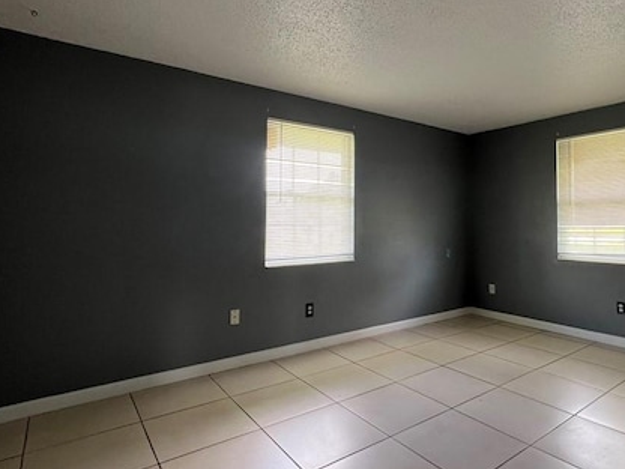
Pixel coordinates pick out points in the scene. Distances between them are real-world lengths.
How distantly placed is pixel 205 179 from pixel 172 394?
5.11 ft

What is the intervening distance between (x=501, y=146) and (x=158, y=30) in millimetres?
3776

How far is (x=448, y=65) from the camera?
2.65m

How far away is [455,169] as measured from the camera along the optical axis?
4583mm

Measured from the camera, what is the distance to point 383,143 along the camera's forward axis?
4.02 metres

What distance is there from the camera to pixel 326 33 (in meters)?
2.30

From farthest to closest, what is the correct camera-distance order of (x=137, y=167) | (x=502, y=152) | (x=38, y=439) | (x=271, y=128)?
1. (x=502, y=152)
2. (x=271, y=128)
3. (x=137, y=167)
4. (x=38, y=439)

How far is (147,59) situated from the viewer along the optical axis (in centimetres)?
288

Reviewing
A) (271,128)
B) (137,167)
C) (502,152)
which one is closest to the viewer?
(137,167)

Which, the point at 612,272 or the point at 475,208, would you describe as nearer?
the point at 612,272

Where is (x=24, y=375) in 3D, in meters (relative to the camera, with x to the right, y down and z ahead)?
(-1.71, 0.83, 2.64)

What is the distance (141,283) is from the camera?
293 centimetres

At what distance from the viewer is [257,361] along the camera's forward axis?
11.0 ft

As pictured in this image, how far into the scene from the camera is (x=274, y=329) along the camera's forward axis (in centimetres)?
344

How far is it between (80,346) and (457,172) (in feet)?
13.6

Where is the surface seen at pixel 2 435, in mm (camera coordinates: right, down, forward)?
(-1670, 1085, 2437)

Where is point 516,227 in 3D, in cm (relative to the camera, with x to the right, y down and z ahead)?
(244, -9, 417)

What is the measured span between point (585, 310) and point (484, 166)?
1997 mm

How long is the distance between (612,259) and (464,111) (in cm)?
209

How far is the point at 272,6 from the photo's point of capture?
80.6 inches

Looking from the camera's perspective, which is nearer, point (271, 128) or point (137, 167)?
point (137, 167)

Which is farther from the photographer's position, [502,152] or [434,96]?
[502,152]

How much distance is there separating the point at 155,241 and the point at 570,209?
3.97m
